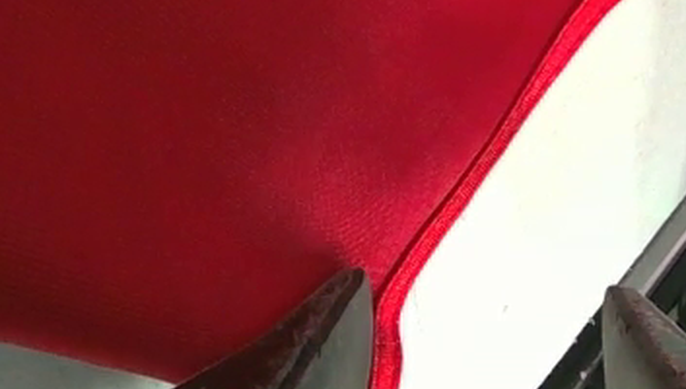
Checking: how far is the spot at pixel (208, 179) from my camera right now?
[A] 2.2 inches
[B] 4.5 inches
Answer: [B] 4.5 inches
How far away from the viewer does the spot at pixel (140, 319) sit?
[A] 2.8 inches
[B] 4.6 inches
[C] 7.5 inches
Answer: [B] 4.6 inches
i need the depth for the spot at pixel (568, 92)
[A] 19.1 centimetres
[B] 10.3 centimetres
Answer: [A] 19.1 centimetres
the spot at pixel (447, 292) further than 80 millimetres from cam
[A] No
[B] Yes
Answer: [B] Yes
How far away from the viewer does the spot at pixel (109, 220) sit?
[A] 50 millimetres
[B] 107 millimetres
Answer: [B] 107 millimetres
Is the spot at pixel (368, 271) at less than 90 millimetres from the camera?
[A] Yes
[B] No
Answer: [B] No
